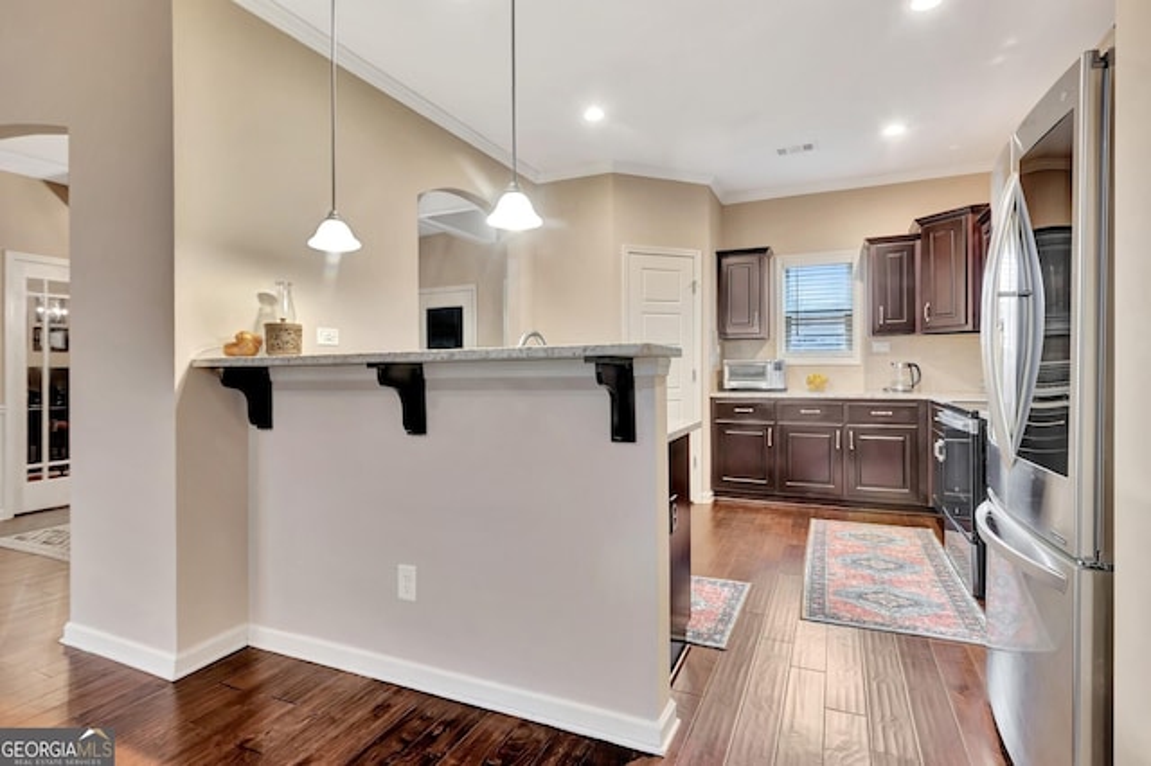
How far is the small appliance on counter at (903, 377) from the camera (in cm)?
517.2
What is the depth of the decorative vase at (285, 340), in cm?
247.3
